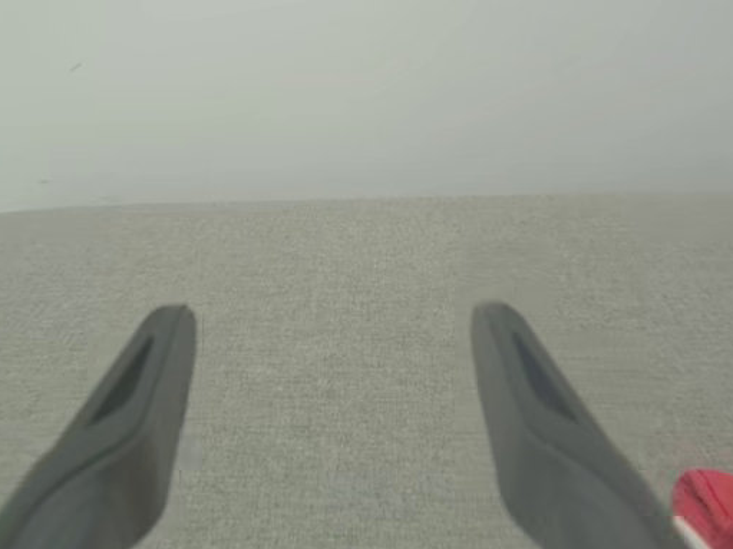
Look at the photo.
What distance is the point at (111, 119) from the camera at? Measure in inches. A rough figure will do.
26 in.
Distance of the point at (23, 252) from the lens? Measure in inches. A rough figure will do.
17 in.
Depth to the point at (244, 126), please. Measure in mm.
658 mm.
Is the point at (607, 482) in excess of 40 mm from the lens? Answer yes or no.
Yes.
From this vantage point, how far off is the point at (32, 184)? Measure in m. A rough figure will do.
0.71 m.
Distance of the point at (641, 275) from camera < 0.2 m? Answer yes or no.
No.
